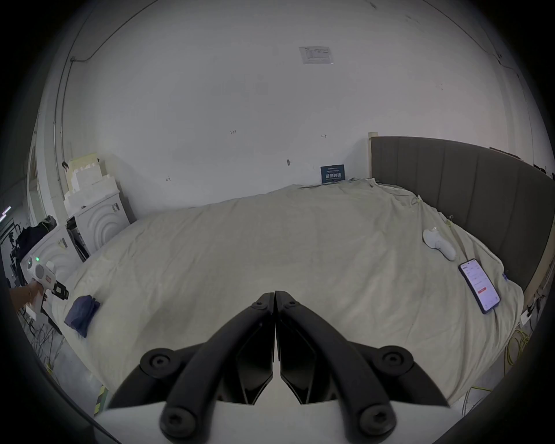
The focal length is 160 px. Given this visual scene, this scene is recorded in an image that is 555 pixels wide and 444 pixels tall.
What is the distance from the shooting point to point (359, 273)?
34.1 cm

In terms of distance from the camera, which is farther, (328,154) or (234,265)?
(328,154)

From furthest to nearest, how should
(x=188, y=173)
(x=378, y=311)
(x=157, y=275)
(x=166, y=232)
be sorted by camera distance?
(x=188, y=173) > (x=166, y=232) > (x=157, y=275) > (x=378, y=311)

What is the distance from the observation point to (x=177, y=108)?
0.89 meters

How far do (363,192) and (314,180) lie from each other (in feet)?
1.45

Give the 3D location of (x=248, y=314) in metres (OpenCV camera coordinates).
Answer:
(-0.015, 0.048, 0.075)

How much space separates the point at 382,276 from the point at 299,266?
20.4cm

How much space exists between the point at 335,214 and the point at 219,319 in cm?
52.6

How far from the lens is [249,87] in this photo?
85.2 centimetres

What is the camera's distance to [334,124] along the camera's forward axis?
95.3 cm

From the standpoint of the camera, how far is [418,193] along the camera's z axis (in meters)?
0.54

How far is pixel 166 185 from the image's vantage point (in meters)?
1.15

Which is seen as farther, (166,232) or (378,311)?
(166,232)

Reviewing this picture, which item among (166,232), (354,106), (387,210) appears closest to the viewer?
(387,210)

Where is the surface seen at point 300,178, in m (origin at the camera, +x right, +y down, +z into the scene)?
(0.162, -0.310, 1.125)

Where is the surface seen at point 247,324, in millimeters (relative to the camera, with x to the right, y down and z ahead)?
(-14, 48, 67)

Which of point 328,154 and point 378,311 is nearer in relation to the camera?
point 378,311

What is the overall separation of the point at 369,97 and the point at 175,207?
176.1 centimetres

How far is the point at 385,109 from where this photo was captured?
2.807 feet

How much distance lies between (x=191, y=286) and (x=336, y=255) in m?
0.40

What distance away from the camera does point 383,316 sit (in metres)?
0.23

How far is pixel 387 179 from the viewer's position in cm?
78.3

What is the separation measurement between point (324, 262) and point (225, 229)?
44.3cm
